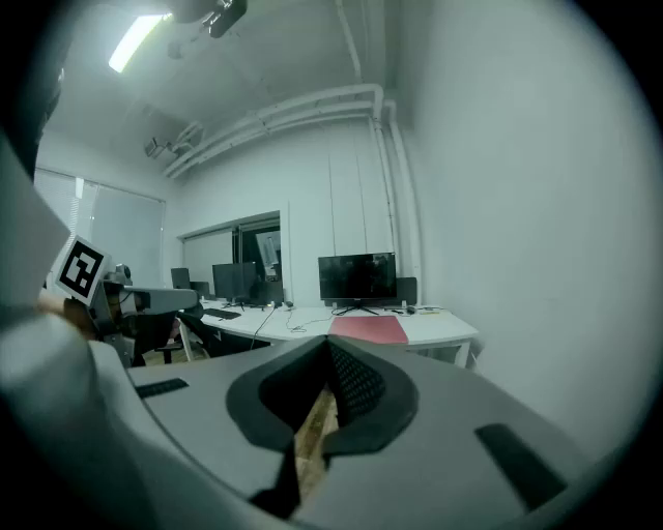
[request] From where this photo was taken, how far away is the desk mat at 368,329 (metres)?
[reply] 0.90
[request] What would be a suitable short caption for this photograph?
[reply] Gripper camera view of an office
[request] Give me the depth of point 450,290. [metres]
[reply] 1.10
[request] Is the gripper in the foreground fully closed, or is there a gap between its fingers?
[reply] There is a gap
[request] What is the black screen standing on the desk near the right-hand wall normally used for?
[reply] It is normally used for displaying visual output from a computer.
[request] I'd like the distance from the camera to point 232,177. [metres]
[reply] 1.82
